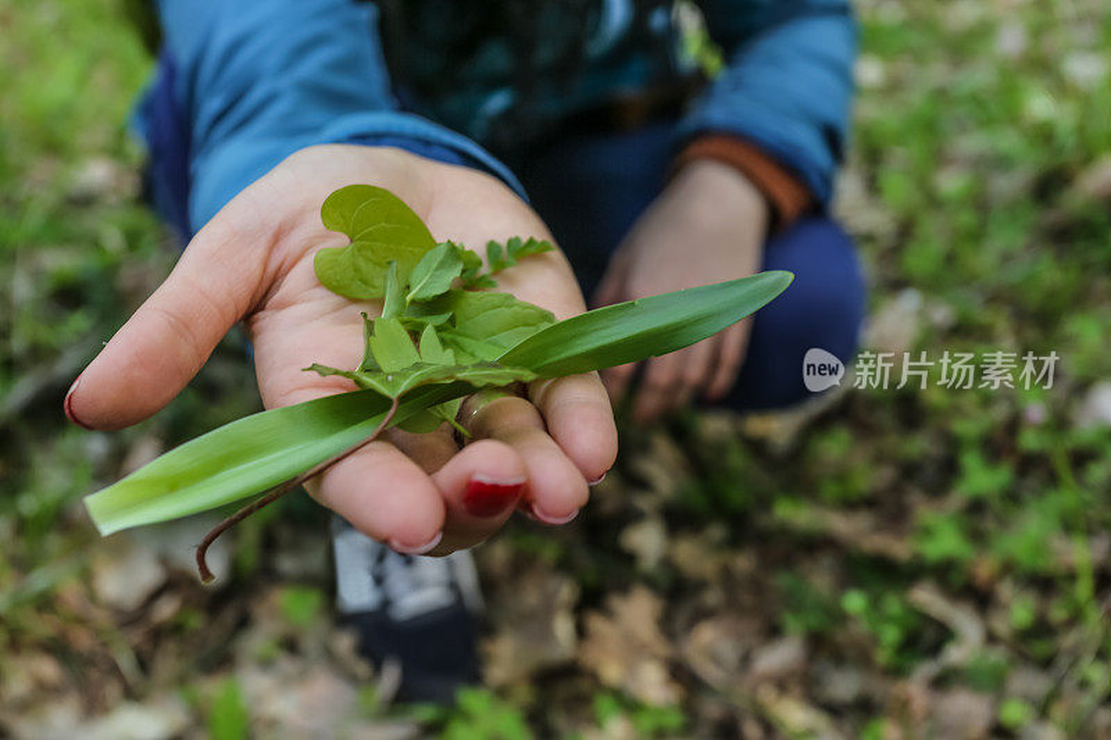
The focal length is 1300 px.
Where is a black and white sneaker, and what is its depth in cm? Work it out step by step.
Pixel: (410, 612)
Edges: (332, 519), (468, 683)
Apparent size = √((468 - 332)² + (683 - 519)²) = 213 px
Real size ≈ 14.0 cm
Distance from the camera = focal length · real size / apparent size = 1300 · 14.0 / 213 = 85.4 cm
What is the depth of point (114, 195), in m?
1.174
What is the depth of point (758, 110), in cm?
84.7
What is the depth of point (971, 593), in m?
0.842
